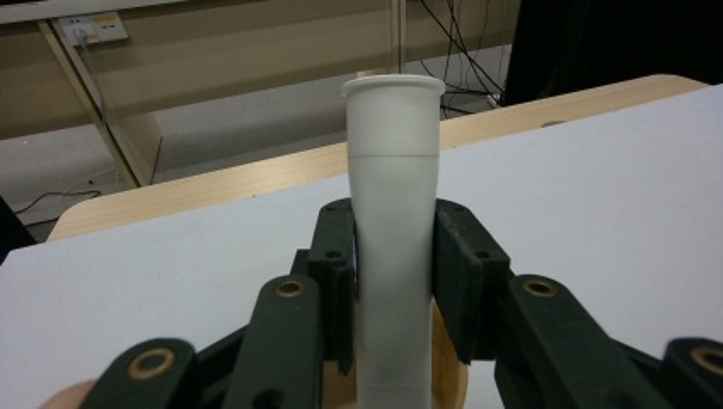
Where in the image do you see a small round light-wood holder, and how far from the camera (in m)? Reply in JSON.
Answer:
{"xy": [447, 375], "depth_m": 0.105}

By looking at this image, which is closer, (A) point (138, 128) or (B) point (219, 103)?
(A) point (138, 128)

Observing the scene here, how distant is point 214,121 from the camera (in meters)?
2.154

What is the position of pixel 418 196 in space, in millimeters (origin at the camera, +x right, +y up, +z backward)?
(14, 2, -88)

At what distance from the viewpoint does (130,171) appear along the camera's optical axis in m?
1.520

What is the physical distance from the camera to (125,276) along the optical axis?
27.1cm

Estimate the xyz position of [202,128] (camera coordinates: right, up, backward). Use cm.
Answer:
(-89.5, 42.9, -209.5)

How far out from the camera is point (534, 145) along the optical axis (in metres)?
0.375

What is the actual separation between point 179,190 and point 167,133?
1.929 meters

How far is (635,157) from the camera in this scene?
0.347 meters

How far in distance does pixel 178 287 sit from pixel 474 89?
193.5 centimetres

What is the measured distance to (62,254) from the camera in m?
0.295

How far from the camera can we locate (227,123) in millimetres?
2115

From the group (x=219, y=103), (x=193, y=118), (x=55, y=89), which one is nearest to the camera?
(x=55, y=89)

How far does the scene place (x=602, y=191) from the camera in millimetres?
312

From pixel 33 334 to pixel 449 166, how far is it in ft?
1.127

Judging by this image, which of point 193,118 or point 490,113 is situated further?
point 193,118

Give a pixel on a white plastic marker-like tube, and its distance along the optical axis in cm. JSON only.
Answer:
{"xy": [393, 222], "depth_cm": 8.9}

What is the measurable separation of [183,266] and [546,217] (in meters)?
0.283
